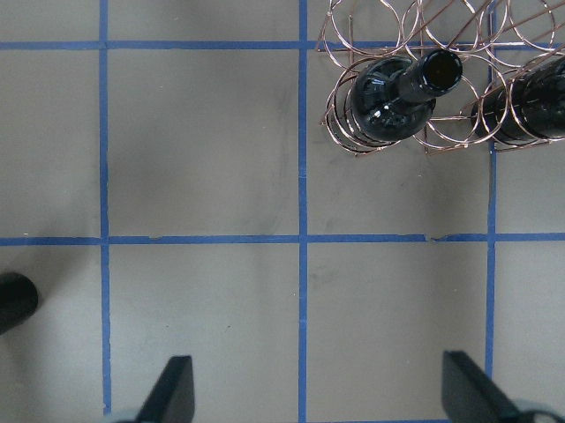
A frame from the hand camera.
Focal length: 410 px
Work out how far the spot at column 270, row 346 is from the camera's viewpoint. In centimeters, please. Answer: The spot at column 270, row 346 has a depth from the camera of 50.9 centimeters.
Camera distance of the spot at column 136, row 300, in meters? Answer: The z-distance from the camera to the spot at column 136, row 300 is 0.503 meters.
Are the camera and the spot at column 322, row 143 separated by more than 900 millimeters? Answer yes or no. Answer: no
